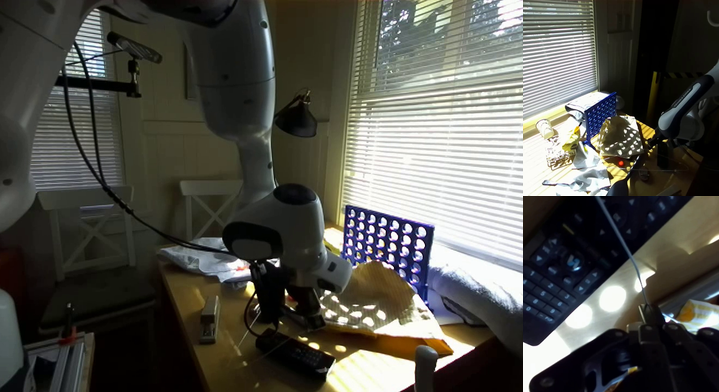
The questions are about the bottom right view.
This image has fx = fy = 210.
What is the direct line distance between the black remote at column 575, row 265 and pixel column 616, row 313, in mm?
roughly 82 mm
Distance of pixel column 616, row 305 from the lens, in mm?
roughly 200 mm
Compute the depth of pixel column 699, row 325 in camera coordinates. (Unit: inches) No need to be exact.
roughly 8 in
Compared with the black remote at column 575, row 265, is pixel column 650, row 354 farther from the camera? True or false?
false
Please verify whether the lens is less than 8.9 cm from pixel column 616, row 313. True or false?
false
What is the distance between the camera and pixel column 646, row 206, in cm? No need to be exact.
roughly 13 cm
